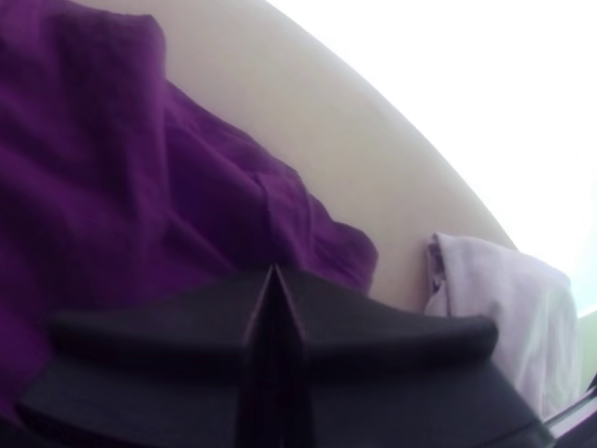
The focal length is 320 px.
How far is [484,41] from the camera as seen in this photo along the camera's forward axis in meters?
0.350

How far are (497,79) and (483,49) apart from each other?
5.0 centimetres

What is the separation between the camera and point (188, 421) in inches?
1.32

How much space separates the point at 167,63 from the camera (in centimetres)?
18.7

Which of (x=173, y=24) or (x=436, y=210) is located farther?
(x=436, y=210)

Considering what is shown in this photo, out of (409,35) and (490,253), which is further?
(409,35)

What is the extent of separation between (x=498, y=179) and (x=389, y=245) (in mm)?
380

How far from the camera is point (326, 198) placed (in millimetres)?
206

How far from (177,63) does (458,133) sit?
43.4 centimetres

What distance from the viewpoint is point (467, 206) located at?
309mm

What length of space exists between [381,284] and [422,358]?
0.163 metres

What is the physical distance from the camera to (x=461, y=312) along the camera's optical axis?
17.0 centimetres

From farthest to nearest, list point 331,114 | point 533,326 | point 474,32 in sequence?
point 474,32, point 331,114, point 533,326

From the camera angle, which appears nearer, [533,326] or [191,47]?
[533,326]

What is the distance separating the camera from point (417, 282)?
21.6 cm

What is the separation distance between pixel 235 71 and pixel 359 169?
4.72 inches

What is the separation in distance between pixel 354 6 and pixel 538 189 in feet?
1.384

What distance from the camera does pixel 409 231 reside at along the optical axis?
236mm

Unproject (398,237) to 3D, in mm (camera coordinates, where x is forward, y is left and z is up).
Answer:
(226, -73, -11)

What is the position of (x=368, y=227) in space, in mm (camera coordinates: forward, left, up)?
(215, -48, -3)

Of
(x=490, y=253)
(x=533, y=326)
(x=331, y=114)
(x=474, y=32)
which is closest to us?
(x=533, y=326)

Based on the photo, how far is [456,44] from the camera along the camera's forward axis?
0.368 meters

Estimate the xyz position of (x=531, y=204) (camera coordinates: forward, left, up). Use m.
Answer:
(0.454, -0.410, 0.019)
